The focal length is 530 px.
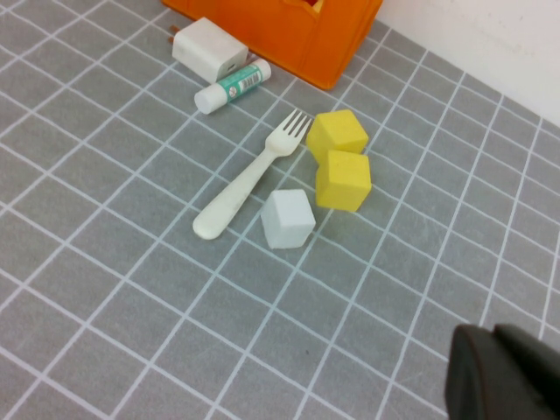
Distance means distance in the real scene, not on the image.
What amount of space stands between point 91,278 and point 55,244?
0.035m

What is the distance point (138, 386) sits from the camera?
323 mm

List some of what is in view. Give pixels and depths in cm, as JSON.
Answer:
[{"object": "fork", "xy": [248, 178], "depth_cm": 41.9}]

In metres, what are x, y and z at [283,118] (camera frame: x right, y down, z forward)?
(0.004, -0.094, 0.484)

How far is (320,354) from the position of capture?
36.4 centimetres

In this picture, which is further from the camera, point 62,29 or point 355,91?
point 355,91

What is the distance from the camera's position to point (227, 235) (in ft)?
1.304

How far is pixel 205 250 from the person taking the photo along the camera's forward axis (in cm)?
38.5

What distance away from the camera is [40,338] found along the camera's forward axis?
0.323 meters

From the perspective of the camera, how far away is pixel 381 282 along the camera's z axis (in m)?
0.411

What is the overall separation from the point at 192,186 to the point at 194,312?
10.6 cm

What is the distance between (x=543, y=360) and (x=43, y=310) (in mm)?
306

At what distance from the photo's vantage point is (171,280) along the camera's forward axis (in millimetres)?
366

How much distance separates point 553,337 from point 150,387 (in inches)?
12.30

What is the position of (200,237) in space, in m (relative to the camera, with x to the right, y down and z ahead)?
(-0.057, 0.012, 0.390)

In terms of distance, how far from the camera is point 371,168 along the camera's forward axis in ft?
1.566

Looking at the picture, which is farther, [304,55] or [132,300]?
[304,55]

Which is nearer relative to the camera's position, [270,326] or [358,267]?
[270,326]
